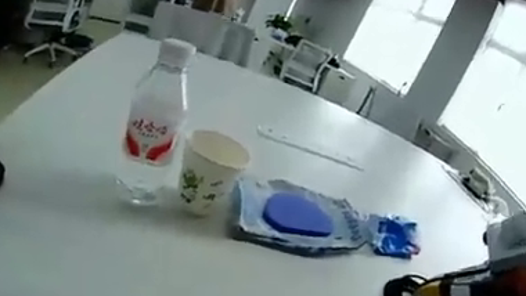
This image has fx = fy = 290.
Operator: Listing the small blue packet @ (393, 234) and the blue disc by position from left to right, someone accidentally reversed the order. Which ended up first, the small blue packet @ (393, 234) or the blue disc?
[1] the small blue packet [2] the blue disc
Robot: [1] the small blue packet
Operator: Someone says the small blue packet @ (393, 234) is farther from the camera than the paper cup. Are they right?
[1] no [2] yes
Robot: [2] yes
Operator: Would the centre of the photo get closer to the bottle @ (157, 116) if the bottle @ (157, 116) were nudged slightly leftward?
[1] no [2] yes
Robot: [1] no
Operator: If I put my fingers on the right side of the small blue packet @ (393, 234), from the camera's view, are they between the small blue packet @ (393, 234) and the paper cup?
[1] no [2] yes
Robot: [1] no
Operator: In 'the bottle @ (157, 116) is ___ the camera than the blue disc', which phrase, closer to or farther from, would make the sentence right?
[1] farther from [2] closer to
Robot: [2] closer to
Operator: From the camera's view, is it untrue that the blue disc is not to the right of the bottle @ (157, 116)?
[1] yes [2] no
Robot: [1] yes
